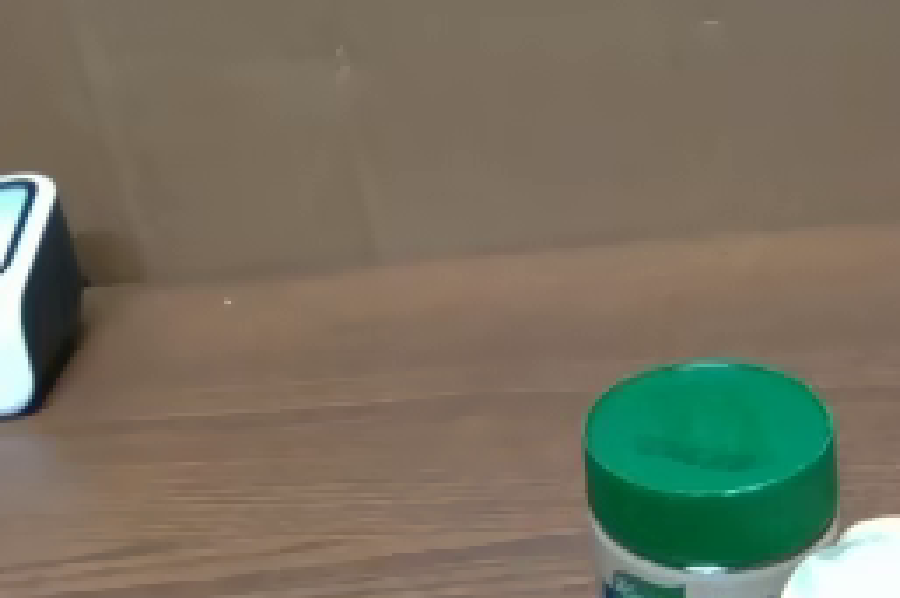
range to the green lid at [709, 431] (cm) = 30.3
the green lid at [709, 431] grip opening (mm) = 62
